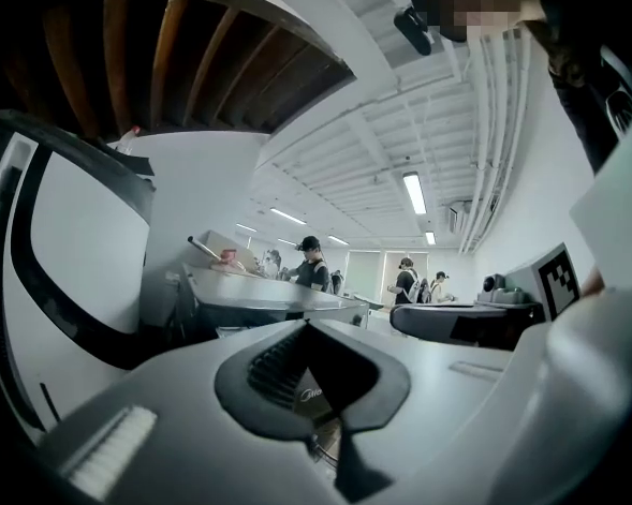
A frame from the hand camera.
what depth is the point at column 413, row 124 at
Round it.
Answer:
1.2 metres
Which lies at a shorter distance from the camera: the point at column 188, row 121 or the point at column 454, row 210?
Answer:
the point at column 188, row 121
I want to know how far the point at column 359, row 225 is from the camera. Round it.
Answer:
4.5 metres
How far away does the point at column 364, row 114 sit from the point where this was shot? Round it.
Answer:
1.4 metres
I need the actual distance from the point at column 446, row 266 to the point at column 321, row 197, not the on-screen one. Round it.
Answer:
4.1 metres
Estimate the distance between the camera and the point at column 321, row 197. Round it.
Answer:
3.4 metres
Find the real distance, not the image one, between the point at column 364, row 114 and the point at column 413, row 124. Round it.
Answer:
0.5 metres
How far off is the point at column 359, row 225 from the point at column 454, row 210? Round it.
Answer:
2.4 metres
